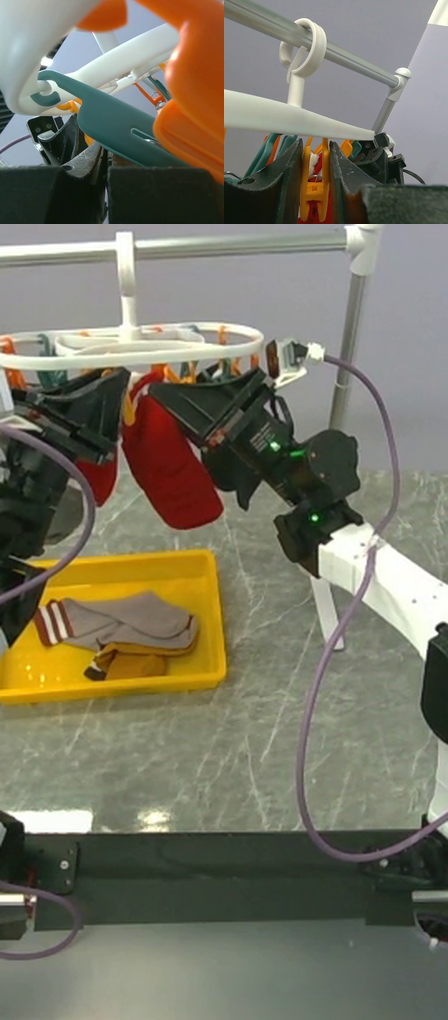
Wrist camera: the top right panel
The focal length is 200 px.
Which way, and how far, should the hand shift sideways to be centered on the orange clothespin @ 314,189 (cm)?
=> 0.1 to the left
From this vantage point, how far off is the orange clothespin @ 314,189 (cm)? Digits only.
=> 14.4
